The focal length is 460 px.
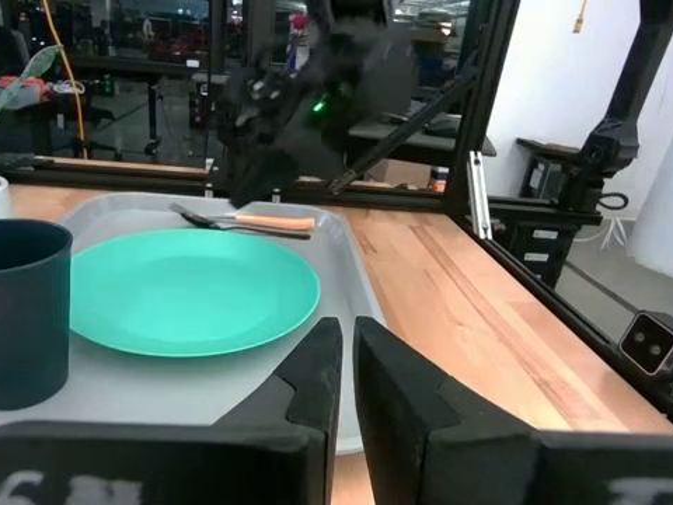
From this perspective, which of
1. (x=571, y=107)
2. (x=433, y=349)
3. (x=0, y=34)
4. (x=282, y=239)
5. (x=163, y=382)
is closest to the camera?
(x=163, y=382)

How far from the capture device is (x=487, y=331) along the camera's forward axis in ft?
1.537

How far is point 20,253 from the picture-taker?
28.7 centimetres

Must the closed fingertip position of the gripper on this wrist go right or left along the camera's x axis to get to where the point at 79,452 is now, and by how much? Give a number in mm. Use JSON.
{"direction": "left", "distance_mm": 22}

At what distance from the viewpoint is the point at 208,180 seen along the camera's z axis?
0.736 m

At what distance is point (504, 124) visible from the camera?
10.351 feet

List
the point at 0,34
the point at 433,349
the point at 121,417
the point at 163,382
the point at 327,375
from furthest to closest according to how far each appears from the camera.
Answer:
the point at 0,34
the point at 433,349
the point at 163,382
the point at 121,417
the point at 327,375

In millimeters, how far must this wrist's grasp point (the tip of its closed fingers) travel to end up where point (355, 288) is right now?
365

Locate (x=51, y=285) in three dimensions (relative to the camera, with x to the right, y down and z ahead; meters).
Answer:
(-0.171, 0.020, 0.259)

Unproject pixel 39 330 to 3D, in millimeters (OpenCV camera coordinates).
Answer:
(-182, 48, 264)

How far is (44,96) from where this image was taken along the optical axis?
1952mm

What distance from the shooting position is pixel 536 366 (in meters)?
0.422

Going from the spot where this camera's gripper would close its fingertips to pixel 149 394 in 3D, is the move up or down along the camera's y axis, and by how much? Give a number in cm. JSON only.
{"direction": "down", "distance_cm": 8.1}

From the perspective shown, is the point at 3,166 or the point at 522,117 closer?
the point at 3,166

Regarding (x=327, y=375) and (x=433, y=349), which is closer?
(x=327, y=375)

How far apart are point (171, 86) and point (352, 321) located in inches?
125.61

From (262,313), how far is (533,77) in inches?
123.02

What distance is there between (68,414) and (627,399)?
1.434 feet

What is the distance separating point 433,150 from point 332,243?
0.628 metres

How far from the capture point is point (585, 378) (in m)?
0.417

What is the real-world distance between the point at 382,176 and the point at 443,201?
30.9 centimetres

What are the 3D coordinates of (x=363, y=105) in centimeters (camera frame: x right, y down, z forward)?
(2.5, -13.6, 42.7)

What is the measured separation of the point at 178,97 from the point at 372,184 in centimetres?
278.7

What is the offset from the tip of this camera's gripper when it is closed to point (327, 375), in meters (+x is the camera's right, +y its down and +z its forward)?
(-0.003, 0.000, -0.037)

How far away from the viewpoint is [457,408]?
0.064 meters

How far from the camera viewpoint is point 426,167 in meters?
1.172

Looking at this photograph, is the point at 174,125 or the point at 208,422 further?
the point at 174,125
